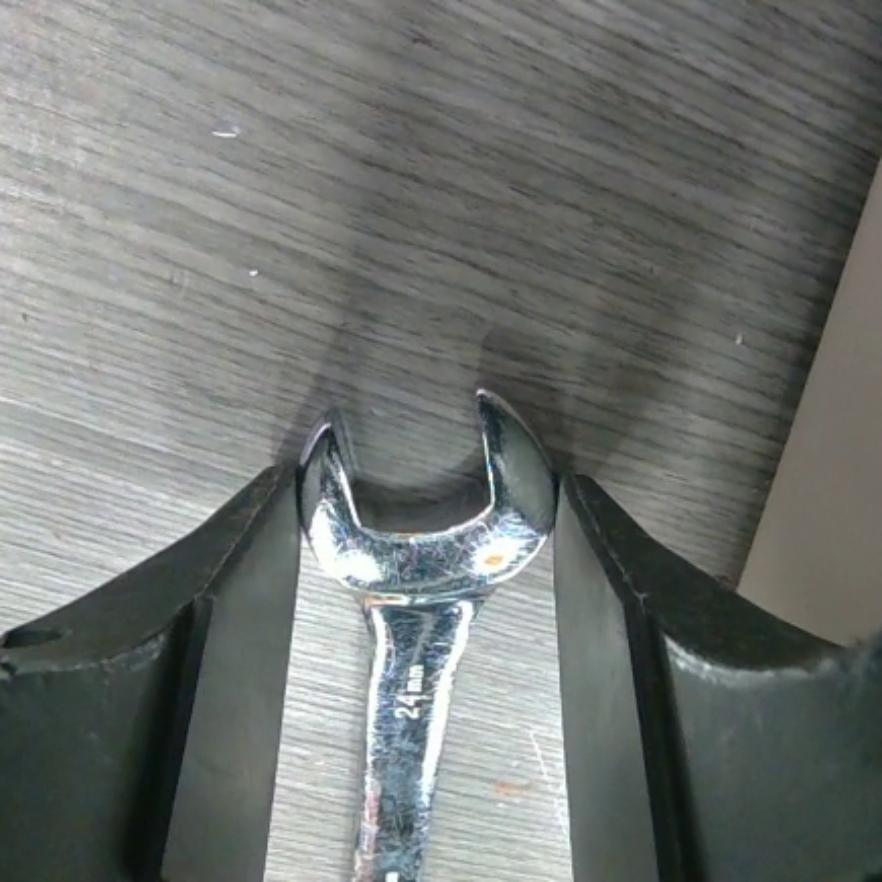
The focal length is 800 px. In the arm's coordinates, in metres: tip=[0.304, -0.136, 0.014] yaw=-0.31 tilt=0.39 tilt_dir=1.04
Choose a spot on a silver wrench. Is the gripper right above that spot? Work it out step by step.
Silver wrench: at (422, 586)
Going straight down, the gripper lands at: (417, 481)
Gap right in the image ~ 0.000 m
Gap up in the image ~ -0.015 m
Image right, in the arm's axes = (cos(yaw), sin(yaw)) = (cos(-0.31), sin(-0.31)) = (0.952, -0.305)
Image up, in the arm's axes = (-sin(yaw), cos(yaw)) = (0.305, 0.952)
Move = gap right * image right + gap up * image up = 0.000 * (0.952, -0.305) + (-0.015) * (0.305, 0.952) = (-0.005, -0.014) m
New position = tip + move = (0.304, -0.136) + (-0.005, -0.014) = (0.299, -0.150) m
Length of the move = sqrt((-0.005)**2 + (-0.014)**2) = 0.015 m
Lined up (within 0.02 m)? 0.015 < 0.02, so yes
